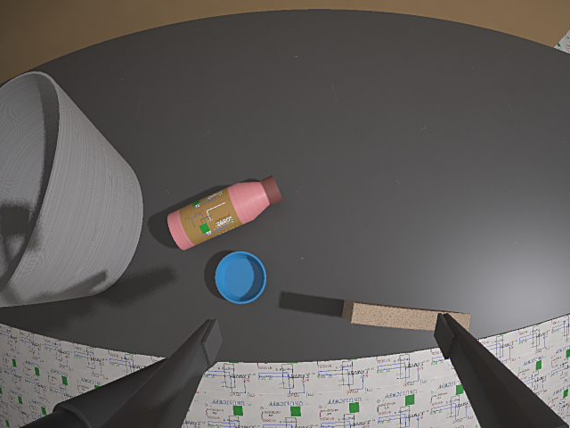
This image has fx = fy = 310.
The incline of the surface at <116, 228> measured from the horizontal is 84 deg.
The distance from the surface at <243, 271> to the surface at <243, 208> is 7 centimetres.
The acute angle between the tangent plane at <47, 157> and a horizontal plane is 84 deg.
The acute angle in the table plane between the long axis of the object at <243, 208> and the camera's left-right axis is 23 deg.
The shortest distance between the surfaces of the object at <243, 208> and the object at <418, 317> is 13 centimetres.
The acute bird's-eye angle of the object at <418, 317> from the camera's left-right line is 10 deg.
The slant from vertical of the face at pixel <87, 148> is 4 deg.
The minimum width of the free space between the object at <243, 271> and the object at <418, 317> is 9 centimetres.
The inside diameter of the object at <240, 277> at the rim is 5 centimetres.
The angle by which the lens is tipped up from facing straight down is 14 deg.
